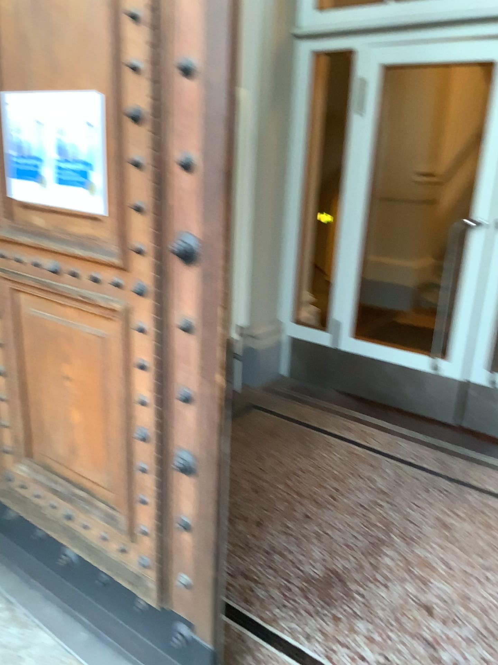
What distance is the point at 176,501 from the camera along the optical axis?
4.92 ft

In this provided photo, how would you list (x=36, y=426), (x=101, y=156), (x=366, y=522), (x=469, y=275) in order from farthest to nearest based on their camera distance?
(x=469, y=275), (x=366, y=522), (x=36, y=426), (x=101, y=156)

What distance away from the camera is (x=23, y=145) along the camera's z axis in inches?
63.3

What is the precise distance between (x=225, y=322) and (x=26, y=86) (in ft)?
3.05

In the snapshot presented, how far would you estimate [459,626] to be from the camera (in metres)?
1.94

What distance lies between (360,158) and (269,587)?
2.51 meters

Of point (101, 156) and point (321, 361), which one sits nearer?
point (101, 156)

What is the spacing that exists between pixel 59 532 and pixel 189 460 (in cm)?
77

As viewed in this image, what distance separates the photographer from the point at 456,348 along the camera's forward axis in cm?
330

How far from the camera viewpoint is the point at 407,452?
3.06m

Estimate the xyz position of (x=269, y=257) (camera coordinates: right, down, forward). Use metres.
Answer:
(0.15, -0.46, 3.76)

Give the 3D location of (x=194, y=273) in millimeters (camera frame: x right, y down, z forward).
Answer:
(-125, -122, 1287)

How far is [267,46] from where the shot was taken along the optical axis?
3344 mm

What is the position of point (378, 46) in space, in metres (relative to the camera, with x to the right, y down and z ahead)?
(0.75, -1.60, 3.18)

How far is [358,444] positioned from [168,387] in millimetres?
2000

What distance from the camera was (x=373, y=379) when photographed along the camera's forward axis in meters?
3.68

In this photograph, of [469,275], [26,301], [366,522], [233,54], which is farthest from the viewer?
[469,275]

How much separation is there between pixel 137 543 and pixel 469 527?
5.16ft

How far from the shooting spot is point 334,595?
205 cm

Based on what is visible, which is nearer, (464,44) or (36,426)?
(36,426)

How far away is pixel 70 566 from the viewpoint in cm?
195

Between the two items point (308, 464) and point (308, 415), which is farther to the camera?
point (308, 415)

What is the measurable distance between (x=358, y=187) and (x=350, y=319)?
87 cm
